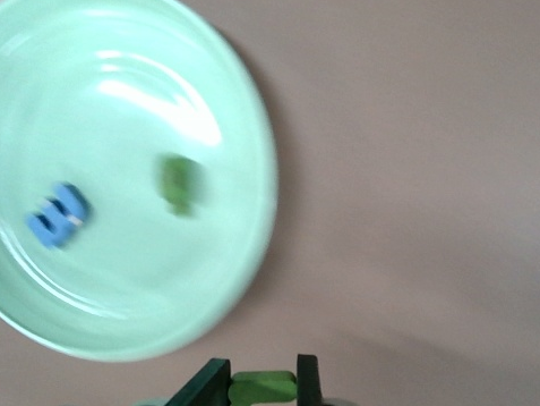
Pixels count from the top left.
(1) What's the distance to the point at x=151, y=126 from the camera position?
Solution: 9.9 inches
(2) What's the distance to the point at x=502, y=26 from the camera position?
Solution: 8.5 inches
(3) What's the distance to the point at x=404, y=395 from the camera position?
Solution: 9.3 inches
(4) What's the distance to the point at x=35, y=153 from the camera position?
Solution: 10.5 inches
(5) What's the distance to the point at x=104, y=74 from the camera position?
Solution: 10.0 inches
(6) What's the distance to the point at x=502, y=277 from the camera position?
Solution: 8.8 inches
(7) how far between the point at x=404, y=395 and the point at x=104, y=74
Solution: 9.7 inches
